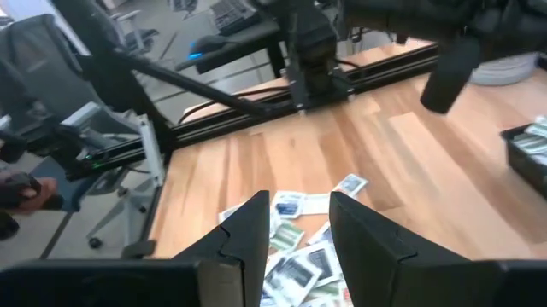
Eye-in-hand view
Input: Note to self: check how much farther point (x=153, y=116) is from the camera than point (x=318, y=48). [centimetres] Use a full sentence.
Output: The front-to-back separation from point (x=318, y=48) back to point (x=153, y=116) is 7.8 cm.
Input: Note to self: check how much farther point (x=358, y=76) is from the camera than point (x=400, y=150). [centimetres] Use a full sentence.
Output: The front-to-back separation from point (x=400, y=150) back to point (x=358, y=76) is 16.2 cm.
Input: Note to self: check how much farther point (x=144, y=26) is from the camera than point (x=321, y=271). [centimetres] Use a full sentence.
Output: The front-to-back separation from point (x=321, y=271) back to point (x=144, y=26) is 285.2 cm.
